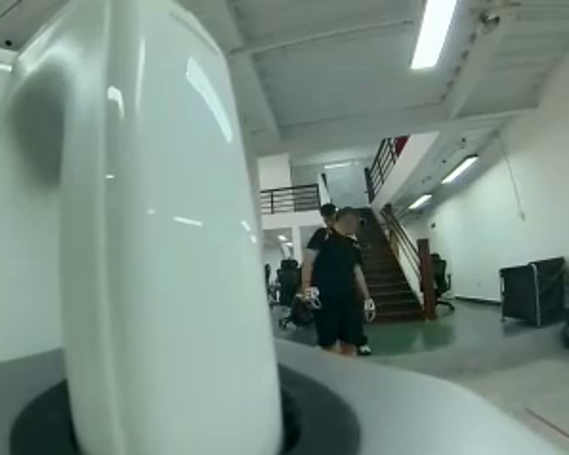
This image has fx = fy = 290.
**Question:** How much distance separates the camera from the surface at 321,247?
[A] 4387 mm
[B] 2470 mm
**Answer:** [B] 2470 mm

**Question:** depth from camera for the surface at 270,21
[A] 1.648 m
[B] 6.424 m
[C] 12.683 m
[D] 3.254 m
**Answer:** [A] 1.648 m

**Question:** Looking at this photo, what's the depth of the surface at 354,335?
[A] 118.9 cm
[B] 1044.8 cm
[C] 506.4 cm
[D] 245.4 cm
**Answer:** [D] 245.4 cm

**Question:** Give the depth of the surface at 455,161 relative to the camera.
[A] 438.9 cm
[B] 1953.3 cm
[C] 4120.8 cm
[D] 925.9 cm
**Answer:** [A] 438.9 cm

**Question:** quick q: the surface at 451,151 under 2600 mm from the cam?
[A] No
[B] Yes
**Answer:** [A] No

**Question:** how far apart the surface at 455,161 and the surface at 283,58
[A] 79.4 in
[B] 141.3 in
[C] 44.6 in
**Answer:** [B] 141.3 in

